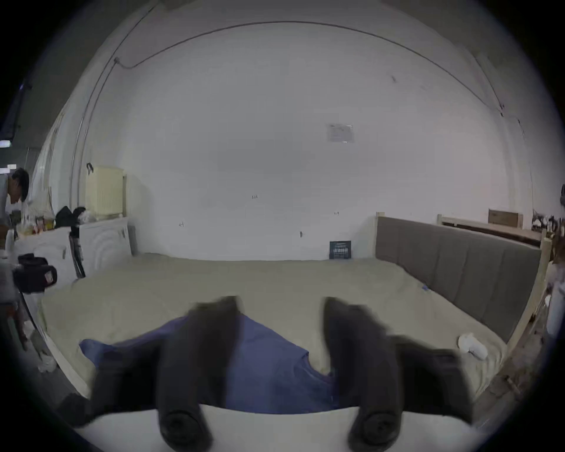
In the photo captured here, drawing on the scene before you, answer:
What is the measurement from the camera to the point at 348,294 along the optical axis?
2.148 feet

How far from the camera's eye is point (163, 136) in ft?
3.780

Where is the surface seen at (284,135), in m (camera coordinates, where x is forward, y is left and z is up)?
(1.153, -0.014, 0.690)

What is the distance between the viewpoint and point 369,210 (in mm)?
1208

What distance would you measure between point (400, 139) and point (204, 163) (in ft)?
5.588

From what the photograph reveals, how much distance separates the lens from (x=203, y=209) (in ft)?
4.018

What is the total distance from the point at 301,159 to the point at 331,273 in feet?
2.688

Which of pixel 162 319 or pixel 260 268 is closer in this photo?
pixel 162 319

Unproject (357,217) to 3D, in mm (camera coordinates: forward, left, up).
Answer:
(1217, -578, 68)

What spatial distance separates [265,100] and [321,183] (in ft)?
2.711

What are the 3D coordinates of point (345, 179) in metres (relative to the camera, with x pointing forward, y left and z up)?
(1.185, -0.482, 0.356)

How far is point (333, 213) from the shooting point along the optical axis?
3.991 feet

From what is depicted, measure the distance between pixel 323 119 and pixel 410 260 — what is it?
116.5 cm

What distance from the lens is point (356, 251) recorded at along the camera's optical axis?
124.6cm

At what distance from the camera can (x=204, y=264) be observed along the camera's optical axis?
108.2cm

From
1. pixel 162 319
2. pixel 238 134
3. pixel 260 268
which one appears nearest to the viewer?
pixel 162 319

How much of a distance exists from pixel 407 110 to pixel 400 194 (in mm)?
909

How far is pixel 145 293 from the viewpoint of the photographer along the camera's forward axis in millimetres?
573

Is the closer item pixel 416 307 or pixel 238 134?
pixel 416 307

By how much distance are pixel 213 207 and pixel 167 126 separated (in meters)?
0.952

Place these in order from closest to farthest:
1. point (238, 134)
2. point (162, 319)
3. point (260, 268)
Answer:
1. point (162, 319)
2. point (260, 268)
3. point (238, 134)

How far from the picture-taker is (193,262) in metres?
1.112

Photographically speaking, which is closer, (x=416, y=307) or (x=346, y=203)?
(x=416, y=307)
